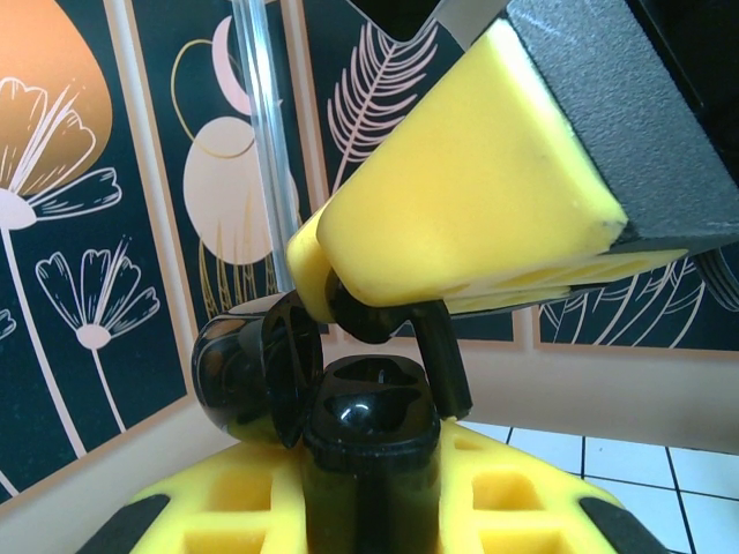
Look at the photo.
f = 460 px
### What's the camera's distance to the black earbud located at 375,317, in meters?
Close to 0.07m.

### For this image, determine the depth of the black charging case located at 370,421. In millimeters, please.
I'd say 69mm.

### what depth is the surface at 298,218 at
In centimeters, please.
The camera is 87cm from the surface at 298,218.

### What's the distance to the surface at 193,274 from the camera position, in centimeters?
The camera is 70cm from the surface at 193,274.

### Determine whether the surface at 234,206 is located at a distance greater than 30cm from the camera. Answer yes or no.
Yes.

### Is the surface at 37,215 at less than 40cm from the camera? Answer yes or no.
No.

